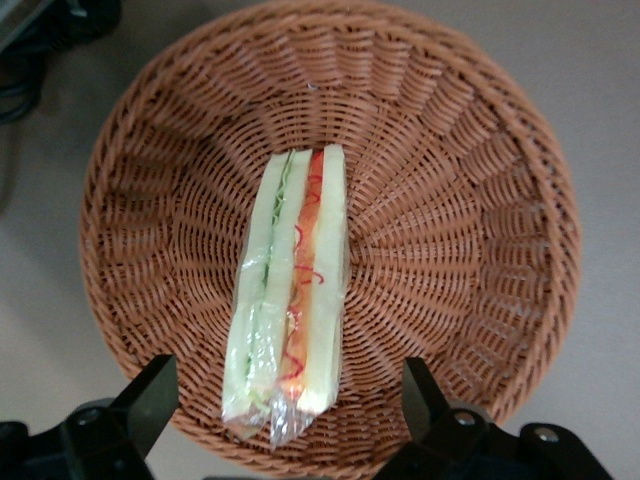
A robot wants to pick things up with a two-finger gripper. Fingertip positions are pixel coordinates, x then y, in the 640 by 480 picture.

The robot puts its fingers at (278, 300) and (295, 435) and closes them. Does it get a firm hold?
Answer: No

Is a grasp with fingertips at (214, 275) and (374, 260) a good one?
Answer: Yes

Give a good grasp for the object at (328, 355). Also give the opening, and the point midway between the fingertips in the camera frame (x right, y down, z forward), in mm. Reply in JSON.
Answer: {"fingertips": [[220, 279], [367, 273]], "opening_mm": 76, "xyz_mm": [-16, 16, 195]}

